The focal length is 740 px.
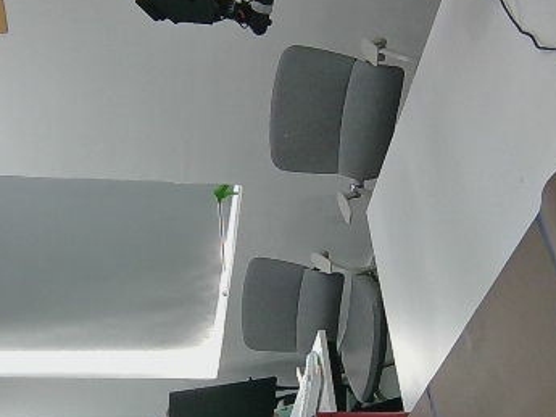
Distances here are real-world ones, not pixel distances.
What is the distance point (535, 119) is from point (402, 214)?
0.579m

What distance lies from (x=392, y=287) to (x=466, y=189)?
430mm

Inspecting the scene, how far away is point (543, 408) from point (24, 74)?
8.562 ft

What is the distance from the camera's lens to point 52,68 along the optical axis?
2.935 meters

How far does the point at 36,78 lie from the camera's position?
9.714ft

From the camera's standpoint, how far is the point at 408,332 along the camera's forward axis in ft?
4.994

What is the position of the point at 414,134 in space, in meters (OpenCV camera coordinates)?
(0.281, -0.151, 1.544)

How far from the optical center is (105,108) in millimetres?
3097

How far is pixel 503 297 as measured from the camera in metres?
0.893

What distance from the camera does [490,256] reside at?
3.830 feet

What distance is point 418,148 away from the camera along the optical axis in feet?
4.980

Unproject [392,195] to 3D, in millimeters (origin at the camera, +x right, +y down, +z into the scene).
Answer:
(256, -28, 1672)

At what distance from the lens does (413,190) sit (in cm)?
153.9

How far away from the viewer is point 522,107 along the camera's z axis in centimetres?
108.7

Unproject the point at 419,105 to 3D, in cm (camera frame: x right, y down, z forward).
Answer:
(28.5, -20.7, 151.9)
